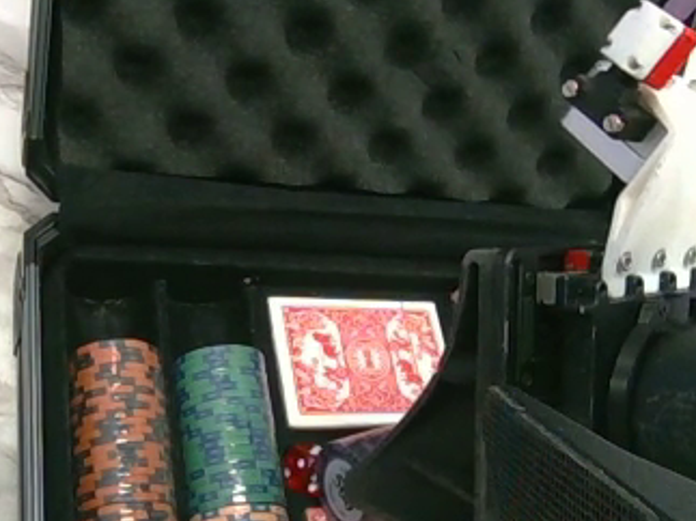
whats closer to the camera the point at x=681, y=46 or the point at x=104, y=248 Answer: point at x=681, y=46
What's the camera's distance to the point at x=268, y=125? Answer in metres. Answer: 0.390
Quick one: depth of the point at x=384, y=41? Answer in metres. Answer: 0.402
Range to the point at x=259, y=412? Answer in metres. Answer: 0.343
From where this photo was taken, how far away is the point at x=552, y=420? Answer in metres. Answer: 0.124
